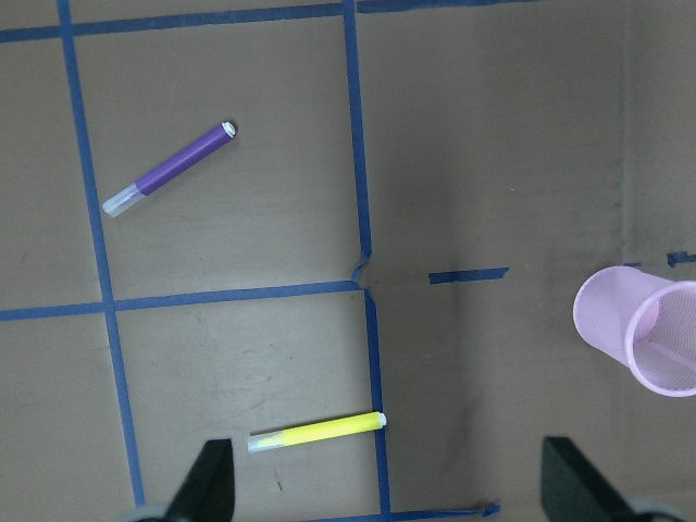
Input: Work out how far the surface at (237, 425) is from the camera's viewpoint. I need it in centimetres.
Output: about 48.1 centimetres
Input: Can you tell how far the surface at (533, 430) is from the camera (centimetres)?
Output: about 48.9 centimetres
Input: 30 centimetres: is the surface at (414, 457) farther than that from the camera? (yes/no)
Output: yes
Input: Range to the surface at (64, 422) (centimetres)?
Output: about 47.7 centimetres
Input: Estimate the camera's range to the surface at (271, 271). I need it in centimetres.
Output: about 45.9 centimetres
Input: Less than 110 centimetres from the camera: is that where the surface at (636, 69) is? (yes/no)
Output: yes
